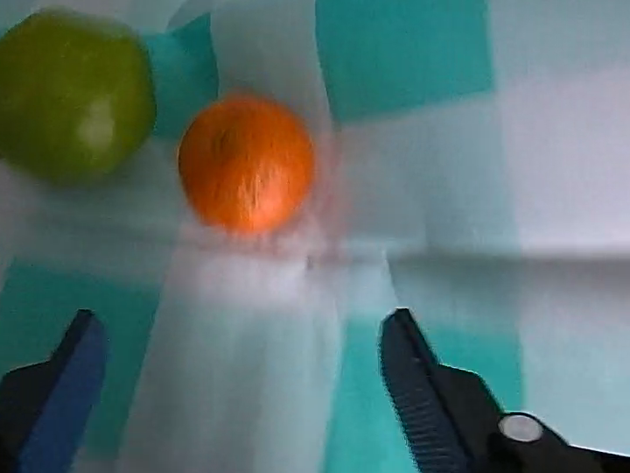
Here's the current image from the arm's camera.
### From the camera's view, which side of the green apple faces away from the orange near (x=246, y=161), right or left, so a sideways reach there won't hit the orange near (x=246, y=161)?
left

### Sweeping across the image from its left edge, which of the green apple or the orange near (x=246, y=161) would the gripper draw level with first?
the green apple

